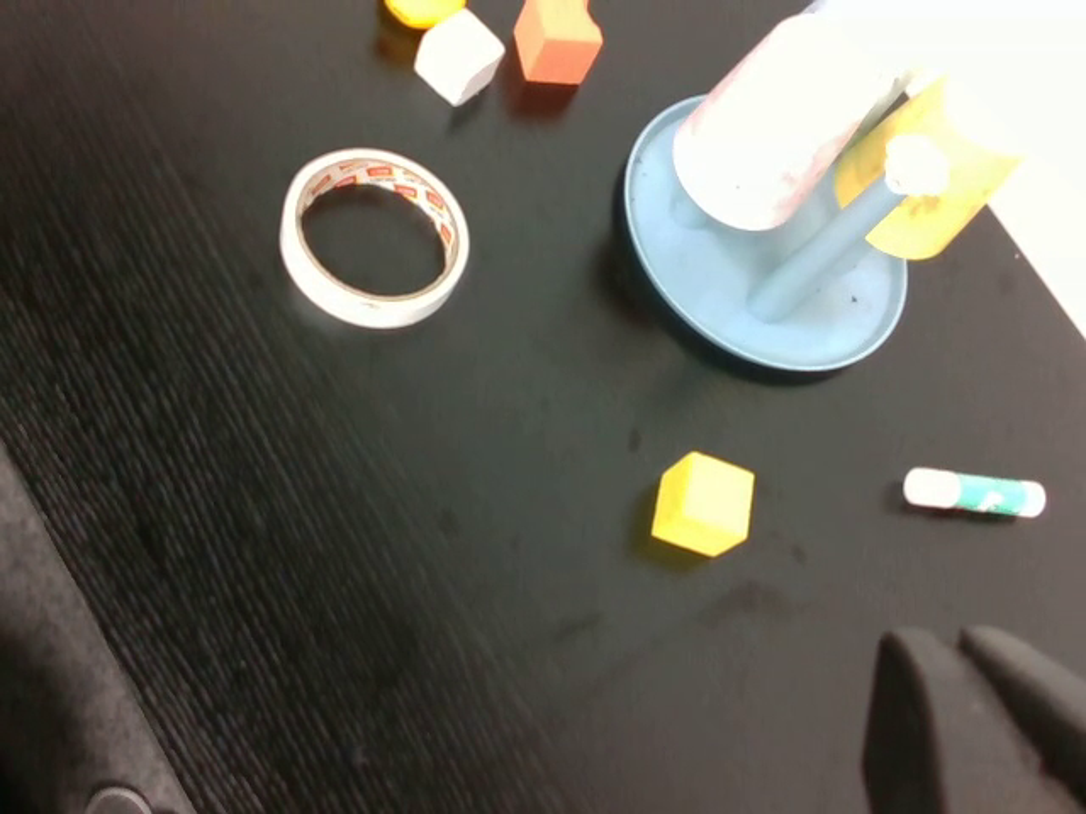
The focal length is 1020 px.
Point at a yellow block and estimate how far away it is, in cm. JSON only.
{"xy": [706, 492], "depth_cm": 47.6}
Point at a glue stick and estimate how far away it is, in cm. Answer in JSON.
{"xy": [929, 487], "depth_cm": 54.1}
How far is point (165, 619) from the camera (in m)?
0.410
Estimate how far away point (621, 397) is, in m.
0.519
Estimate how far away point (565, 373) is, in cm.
51.4
